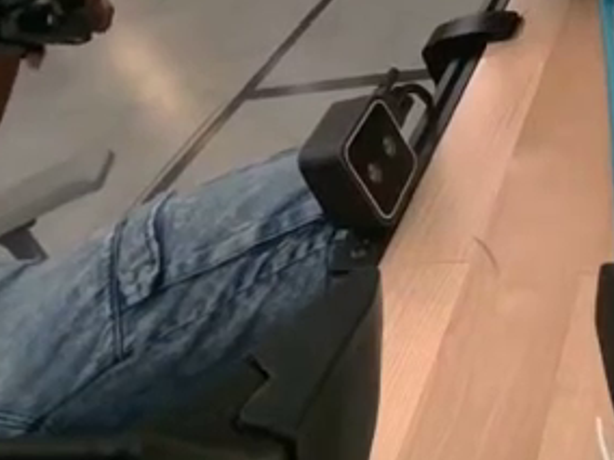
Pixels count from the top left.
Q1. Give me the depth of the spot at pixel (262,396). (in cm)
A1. 6.8 cm

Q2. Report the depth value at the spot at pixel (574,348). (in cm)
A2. 23.0 cm

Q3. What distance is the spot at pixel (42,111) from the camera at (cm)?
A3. 292.1 cm

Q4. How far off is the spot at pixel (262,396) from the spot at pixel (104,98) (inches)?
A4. 111.2 in

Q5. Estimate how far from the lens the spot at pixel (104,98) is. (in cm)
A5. 274.5 cm

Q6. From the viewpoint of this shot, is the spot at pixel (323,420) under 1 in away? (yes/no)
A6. no

